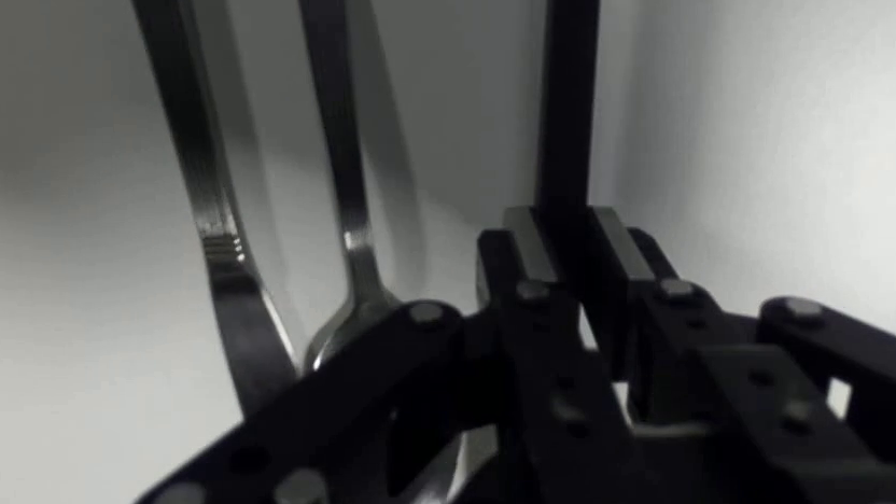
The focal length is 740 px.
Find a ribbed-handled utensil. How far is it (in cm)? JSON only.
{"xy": [159, 38], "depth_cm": 17.1}
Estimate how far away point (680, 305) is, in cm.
12.2
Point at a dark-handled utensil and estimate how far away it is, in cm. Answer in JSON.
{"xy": [574, 7], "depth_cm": 15.5}
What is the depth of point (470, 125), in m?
0.18
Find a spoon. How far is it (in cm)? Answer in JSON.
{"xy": [327, 38], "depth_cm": 17.1}
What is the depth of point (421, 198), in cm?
18.4
